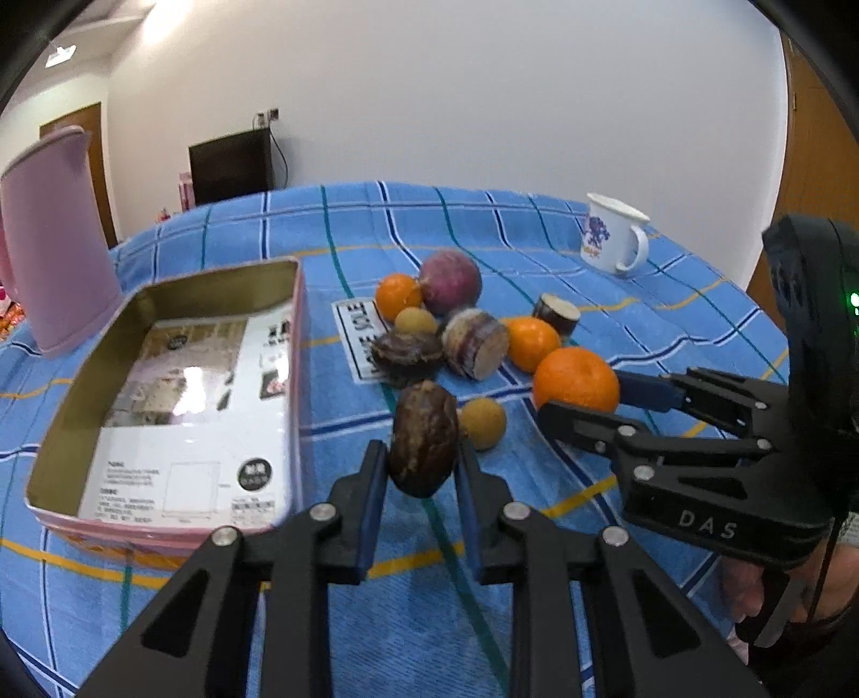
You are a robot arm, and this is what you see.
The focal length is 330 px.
Suppose the white flowered mug is moved to where the wrinkled brown fruit at (422, 459) now sits. Which way does it go in the image, right or left? left
Suppose a leash fixed at the camera lets a toy go as far as the wrinkled brown fruit at (422, 459) at most. Could the toy get to the white flowered mug? no
Would `dist(the wrinkled brown fruit at (422, 459)) < dist(the white flowered mug)` evaluate to true, with dist measured from the camera? yes
Pulling the white flowered mug to centre it in the picture: is the trailing edge its right or left side? right
